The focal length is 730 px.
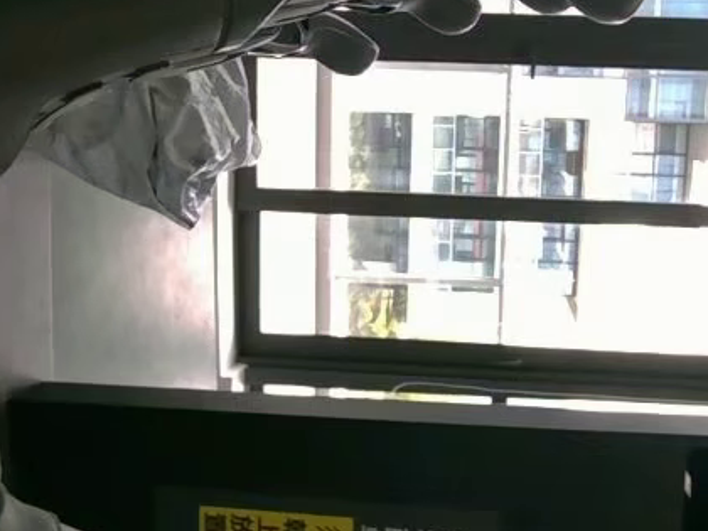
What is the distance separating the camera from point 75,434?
0.430 m

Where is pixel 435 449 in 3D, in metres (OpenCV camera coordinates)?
(0.044, 0.097, 0.387)

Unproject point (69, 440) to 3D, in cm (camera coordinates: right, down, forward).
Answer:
(-15.3, 9.5, 43.1)

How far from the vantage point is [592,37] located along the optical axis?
1.961 meters

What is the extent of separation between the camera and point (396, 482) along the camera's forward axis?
0.393 meters

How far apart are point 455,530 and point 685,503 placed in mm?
120

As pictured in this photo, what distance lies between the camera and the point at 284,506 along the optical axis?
1.341 feet

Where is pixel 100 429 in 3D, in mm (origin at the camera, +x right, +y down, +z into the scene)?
(-136, 88, 427)

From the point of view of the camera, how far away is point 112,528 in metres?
0.432

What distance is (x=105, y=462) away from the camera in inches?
16.85

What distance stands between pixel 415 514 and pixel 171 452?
5.39 inches

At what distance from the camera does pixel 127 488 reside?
42.7 centimetres

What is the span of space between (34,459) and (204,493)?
0.320 feet

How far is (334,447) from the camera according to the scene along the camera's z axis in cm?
39.9

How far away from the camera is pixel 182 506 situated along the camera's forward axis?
0.421m
